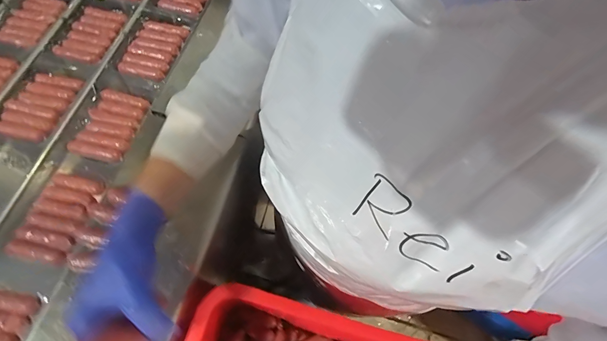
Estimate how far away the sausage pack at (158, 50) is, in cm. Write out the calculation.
Edges: (119, 70), (189, 28)
Physical size ≈ 16.1 cm
Apparent size = √((189 − 119)² + (70 − 28)²) = 82 px
Focal length ≈ 310 px
Distance = focal length × physical size / apparent size = 310 × 16.1 / 82 = 60.9 cm
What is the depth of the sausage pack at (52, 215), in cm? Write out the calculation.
Edges: (77, 175), (46, 262)
Physical size ≈ 14.1 cm
Apparent size = √((77 − 46)² + (262 − 175)²) = 92 px
Distance = focal length × physical size / apparent size = 310 × 14.1 / 92 = 47.5 cm
